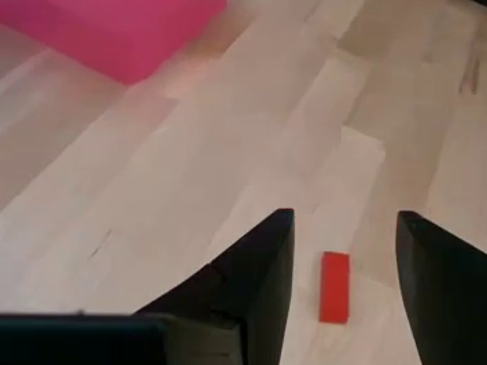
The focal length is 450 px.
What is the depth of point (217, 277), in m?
0.069
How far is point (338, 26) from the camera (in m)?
0.512
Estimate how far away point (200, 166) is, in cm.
36.5
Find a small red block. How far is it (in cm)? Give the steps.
Location: (335, 261)
Endpoints: (334, 253), (334, 323)
Size in the image = 323 − 253 = 70 px
Real size ≈ 4.9 cm
Depth = focal length × real size / size in the image = 450 × 4.9 / 70 = 31.5 cm
